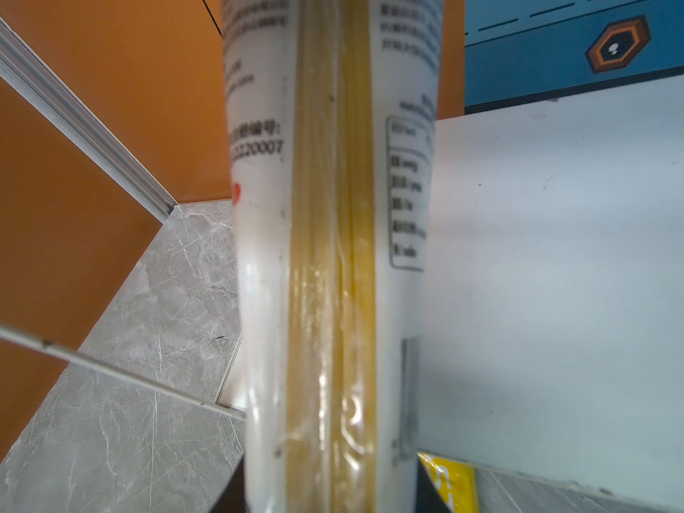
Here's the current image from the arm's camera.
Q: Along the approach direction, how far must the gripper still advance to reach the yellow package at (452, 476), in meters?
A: around 0.054 m
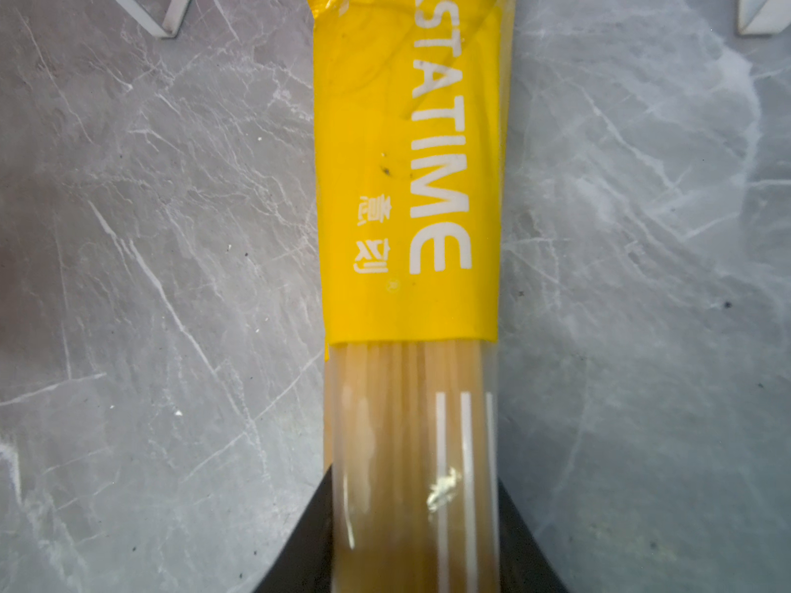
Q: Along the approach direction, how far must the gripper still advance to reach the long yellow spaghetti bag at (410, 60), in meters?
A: around 0.051 m
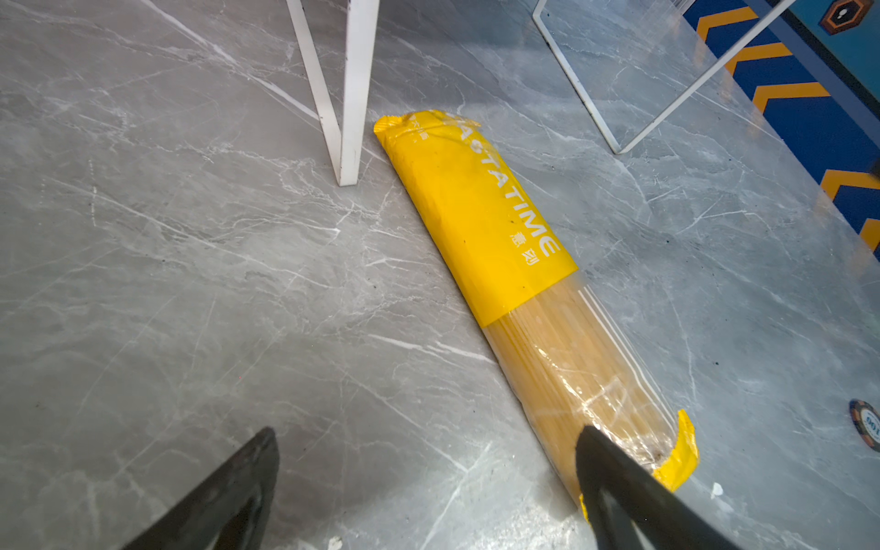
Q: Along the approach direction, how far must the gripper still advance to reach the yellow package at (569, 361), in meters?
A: around 0.073 m
